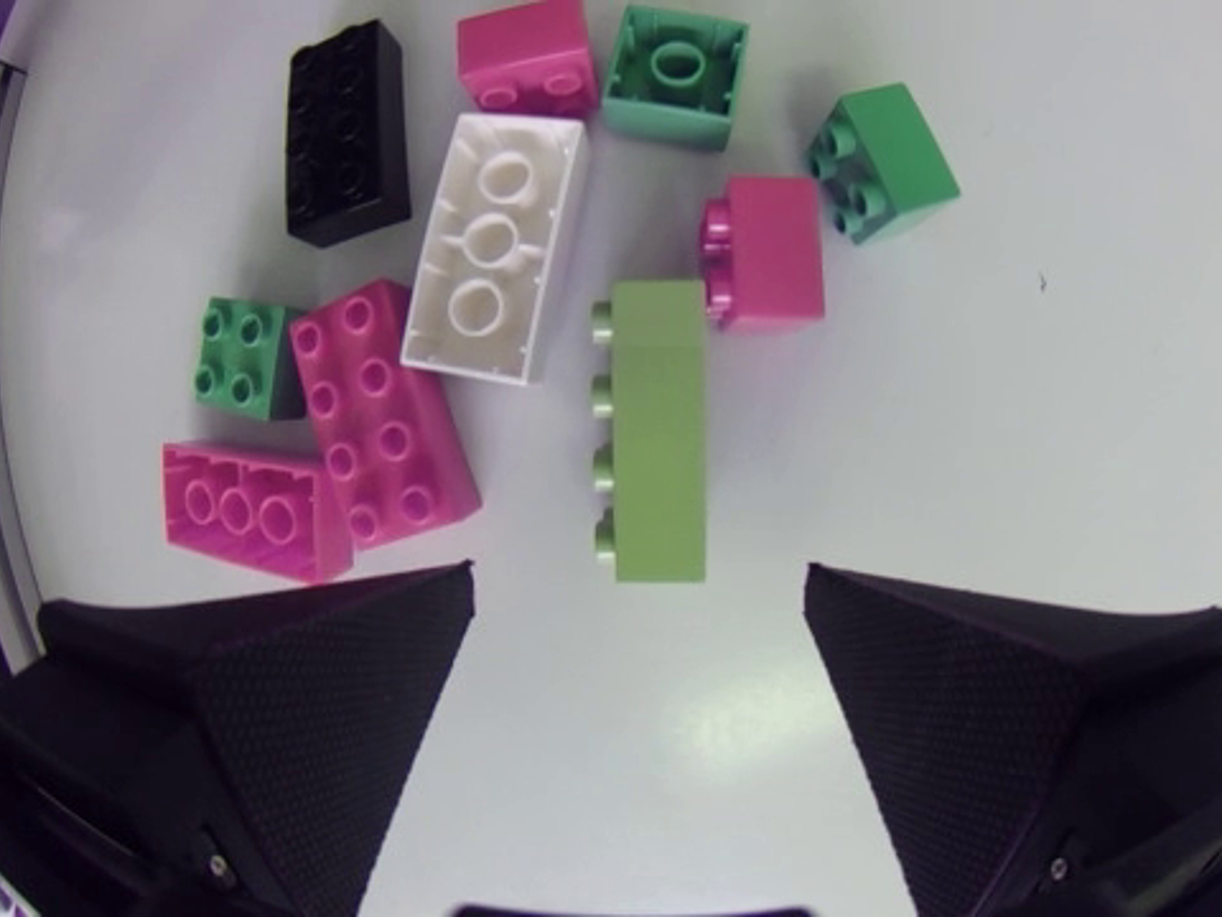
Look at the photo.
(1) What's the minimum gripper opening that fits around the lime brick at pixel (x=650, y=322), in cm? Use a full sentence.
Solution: Side to side, the width of the lime brick at pixel (x=650, y=322) is about 1.8 centimeters.
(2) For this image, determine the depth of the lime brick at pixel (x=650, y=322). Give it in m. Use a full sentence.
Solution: The camera is separated from the lime brick at pixel (x=650, y=322) by 0.115 meters.
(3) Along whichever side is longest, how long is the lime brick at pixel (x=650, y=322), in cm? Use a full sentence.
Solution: A ruler laid along the lime brick at pixel (x=650, y=322) would read about 6.1 centimeters.
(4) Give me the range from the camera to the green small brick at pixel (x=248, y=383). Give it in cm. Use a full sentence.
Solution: In this image, the depth of the green small brick at pixel (x=248, y=383) is roughly 12.6 centimeters.
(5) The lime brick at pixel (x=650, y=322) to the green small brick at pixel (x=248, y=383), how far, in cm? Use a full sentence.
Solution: Going straight from the lime brick at pixel (x=650, y=322) to the green small brick at pixel (x=248, y=383) covers 10.6 centimeters.
